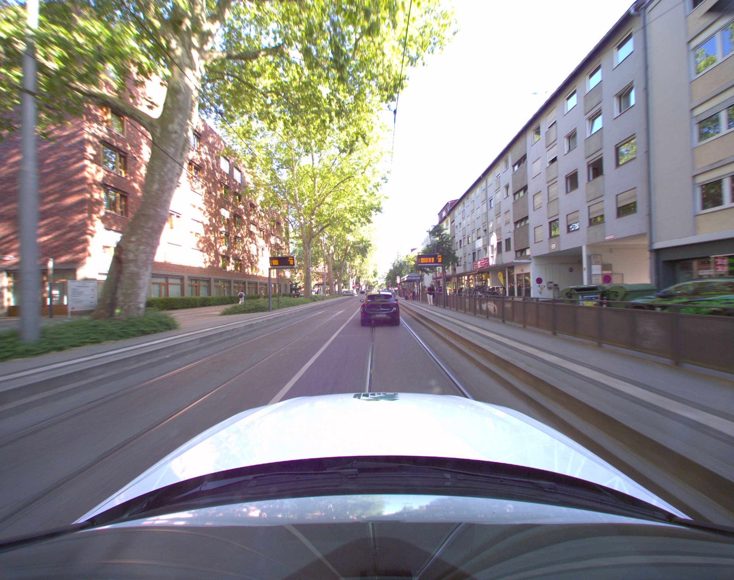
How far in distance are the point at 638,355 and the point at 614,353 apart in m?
0.31

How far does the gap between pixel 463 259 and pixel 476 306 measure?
3244 cm

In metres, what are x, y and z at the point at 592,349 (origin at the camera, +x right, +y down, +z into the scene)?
(4.25, 1.17, 5.29)

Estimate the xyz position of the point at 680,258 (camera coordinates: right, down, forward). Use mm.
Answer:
(13977, -1353, 12449)

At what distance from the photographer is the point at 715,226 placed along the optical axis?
10.9m

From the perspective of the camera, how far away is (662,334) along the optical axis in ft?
14.6

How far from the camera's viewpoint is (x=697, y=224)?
11507 millimetres

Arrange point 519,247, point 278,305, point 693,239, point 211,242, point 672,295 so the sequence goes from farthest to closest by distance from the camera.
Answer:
point 211,242, point 519,247, point 278,305, point 693,239, point 672,295

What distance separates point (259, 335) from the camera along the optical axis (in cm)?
991

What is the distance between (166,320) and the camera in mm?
9187

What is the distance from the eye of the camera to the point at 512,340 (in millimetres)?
6186

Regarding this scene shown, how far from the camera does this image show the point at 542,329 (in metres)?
8.00

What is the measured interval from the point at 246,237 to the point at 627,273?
42.6 m

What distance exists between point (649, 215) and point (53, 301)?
33.0 m

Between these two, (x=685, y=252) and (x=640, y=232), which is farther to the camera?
(x=640, y=232)

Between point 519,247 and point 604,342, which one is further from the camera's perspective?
point 519,247

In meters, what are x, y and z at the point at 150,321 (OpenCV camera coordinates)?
(-6.93, 1.01, 8.57)

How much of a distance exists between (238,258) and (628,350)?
1612 inches

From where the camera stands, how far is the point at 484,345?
572cm

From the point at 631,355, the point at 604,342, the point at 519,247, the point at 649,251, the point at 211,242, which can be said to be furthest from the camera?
the point at 211,242

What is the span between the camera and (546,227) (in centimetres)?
2184

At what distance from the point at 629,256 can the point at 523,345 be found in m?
18.3

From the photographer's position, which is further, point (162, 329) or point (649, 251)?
point (649, 251)
